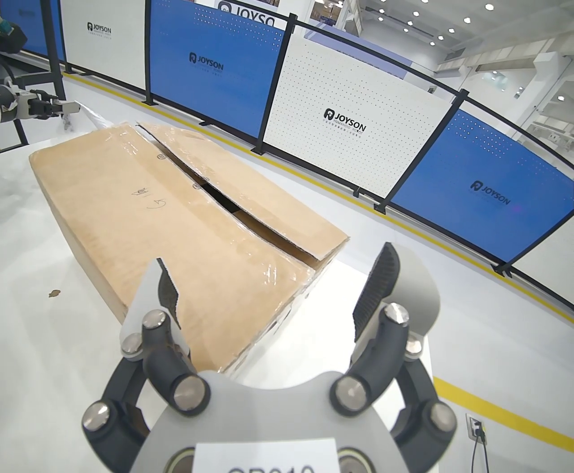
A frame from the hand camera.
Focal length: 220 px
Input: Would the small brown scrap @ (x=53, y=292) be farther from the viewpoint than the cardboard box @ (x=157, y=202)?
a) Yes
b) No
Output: a) Yes
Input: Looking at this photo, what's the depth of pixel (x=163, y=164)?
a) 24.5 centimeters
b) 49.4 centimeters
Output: a) 24.5 centimeters
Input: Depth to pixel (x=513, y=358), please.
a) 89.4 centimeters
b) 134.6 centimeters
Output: b) 134.6 centimeters
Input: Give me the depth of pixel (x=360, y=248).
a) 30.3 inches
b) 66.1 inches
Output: b) 66.1 inches
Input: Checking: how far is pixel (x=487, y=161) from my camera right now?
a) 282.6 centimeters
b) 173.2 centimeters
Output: b) 173.2 centimeters
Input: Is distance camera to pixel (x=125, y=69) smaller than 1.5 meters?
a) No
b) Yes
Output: a) No
